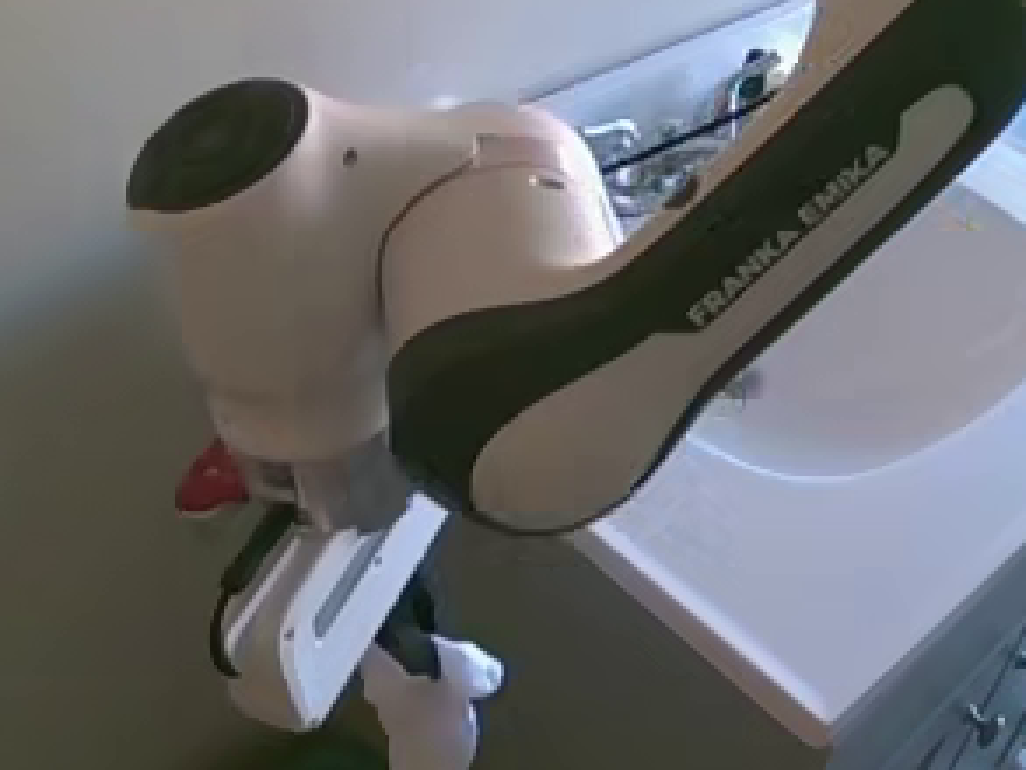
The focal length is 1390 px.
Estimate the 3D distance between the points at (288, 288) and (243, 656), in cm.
17.0
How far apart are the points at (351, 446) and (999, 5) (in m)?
0.295
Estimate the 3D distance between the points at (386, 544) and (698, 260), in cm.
26.2
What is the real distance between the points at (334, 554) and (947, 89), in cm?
32.2
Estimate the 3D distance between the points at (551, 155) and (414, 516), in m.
0.208
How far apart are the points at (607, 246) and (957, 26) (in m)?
0.148
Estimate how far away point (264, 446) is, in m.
0.555
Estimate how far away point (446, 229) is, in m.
0.497
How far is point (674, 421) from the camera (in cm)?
47.5
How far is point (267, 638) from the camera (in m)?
0.569
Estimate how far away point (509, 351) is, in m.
0.447
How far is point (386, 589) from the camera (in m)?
0.646
